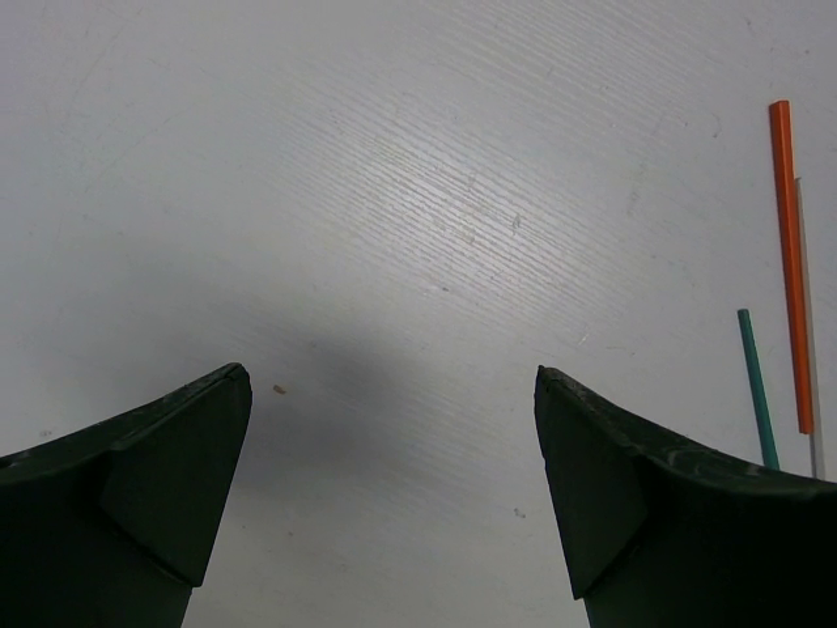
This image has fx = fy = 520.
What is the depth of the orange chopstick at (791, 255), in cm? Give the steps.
Real size ≈ 18.6 cm
Edge pixels: (778, 101), (806, 433)
Apparent size = √((806 - 778)² + (433 - 101)²) = 333 px
Distance = focal length · real size / apparent size = 520 · 18.6 / 333 = 29.0 cm
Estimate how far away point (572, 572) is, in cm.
11.5
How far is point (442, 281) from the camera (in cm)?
26.9
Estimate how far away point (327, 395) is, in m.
0.270
